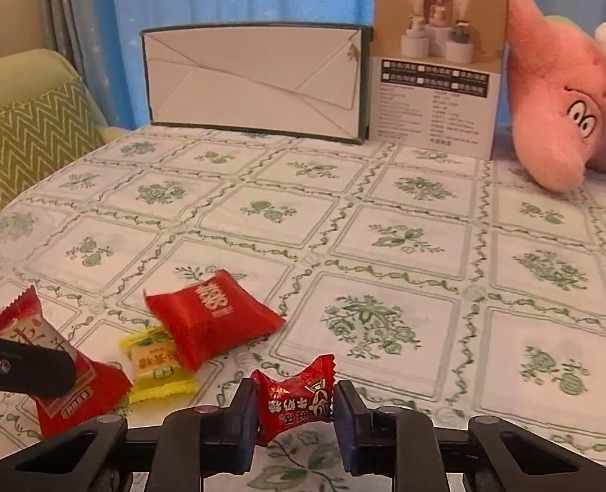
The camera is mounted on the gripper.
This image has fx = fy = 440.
Compute the depth of the spot at (463, 112) in camera coordinates. (in millimetres) Format: JSON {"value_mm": 420}
Which sits in front relative to the camera, the spot at (72, 116) or the spot at (190, 33)? Format: JSON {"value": "spot at (190, 33)"}
For the spot at (105, 426) and the spot at (281, 323), whose distance to the camera is larger? Format: JSON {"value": "spot at (281, 323)"}
